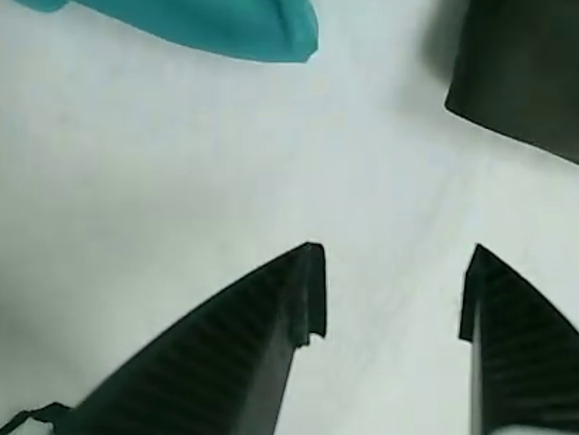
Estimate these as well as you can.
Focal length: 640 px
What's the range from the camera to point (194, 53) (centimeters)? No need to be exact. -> 20
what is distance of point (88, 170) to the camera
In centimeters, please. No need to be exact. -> 22
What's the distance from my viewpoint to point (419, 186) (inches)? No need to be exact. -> 8
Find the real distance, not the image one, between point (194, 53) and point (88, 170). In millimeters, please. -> 55
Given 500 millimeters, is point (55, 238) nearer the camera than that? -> yes
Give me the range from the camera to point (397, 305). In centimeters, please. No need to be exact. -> 23
